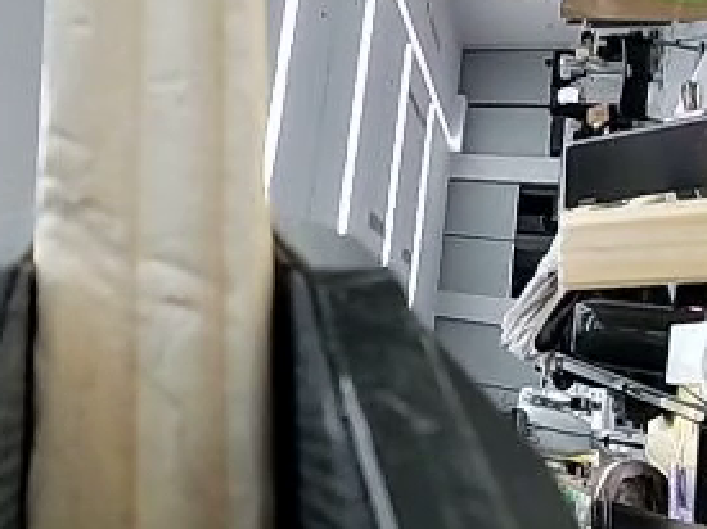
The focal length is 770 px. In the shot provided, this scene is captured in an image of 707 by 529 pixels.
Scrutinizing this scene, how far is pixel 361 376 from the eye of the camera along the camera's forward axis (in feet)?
0.21

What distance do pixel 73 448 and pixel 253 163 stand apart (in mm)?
32

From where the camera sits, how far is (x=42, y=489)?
0.07 m

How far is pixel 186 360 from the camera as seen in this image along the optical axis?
0.231 feet

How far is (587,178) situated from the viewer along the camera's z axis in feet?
3.12

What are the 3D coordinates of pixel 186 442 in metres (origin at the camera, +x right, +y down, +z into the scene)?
(-0.015, 0.016, 0.070)

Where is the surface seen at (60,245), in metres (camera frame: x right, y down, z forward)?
(-0.027, -0.002, 0.068)

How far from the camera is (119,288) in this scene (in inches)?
2.73

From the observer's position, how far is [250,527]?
7.1 centimetres

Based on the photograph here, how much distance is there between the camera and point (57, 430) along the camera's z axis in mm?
67

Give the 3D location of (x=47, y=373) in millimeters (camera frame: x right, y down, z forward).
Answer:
(-27, 10, 67)

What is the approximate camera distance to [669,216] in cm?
22.8

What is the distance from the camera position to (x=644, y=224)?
0.756 ft
